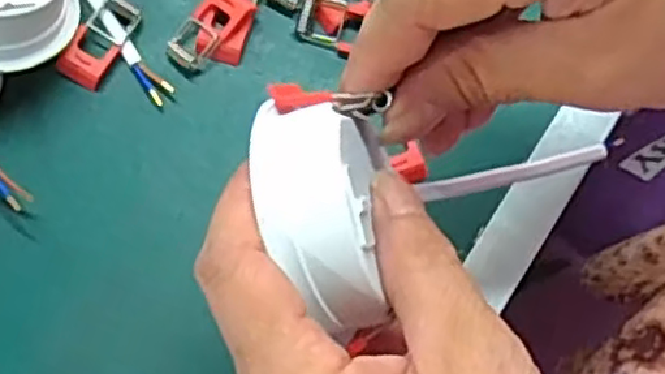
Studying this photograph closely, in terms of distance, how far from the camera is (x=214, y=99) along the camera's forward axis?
0.33 meters

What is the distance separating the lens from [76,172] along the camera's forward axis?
0.31 metres

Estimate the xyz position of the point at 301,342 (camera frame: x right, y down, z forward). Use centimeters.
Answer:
(-0.7, 3.5, 19.3)

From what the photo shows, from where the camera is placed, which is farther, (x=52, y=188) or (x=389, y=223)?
(x=52, y=188)

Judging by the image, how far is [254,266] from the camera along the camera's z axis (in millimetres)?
200

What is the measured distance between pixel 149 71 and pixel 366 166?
0.413ft

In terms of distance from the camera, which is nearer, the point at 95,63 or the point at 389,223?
the point at 389,223

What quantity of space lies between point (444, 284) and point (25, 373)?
0.16 m

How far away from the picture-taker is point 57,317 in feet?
0.98

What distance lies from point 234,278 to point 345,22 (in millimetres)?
160

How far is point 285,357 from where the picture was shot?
0.625 ft

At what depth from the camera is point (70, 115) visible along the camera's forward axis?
32.0 cm

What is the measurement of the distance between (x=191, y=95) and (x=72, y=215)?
6.5 centimetres

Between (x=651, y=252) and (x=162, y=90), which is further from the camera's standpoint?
(x=651, y=252)

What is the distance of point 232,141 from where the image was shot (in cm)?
32.5

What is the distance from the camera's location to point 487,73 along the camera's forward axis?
22.2 cm

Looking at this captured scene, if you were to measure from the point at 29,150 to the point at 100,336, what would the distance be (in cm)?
7.6

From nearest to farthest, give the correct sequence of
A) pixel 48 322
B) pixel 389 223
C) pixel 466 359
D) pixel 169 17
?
1. pixel 466 359
2. pixel 389 223
3. pixel 48 322
4. pixel 169 17

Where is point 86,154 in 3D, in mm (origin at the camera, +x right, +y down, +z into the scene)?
(-93, -12, 316)

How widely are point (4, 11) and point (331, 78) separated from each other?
122 millimetres

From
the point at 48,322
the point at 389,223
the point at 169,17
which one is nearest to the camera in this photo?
the point at 389,223

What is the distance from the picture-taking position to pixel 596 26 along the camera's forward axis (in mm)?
202

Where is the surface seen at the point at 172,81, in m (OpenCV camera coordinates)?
(-0.062, -0.040, 0.325)
